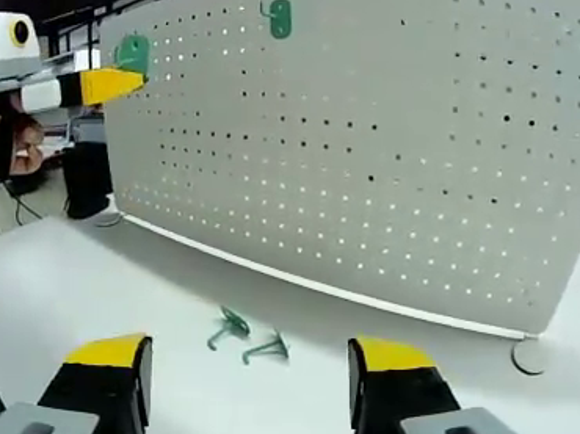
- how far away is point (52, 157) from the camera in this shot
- 24.7 inches
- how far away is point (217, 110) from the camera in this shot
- 15.3 inches
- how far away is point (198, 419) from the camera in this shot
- 9.1 inches
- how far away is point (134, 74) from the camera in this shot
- 8.1 inches
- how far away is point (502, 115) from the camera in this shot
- 9.6 inches
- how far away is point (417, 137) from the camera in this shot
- 11.5 inches
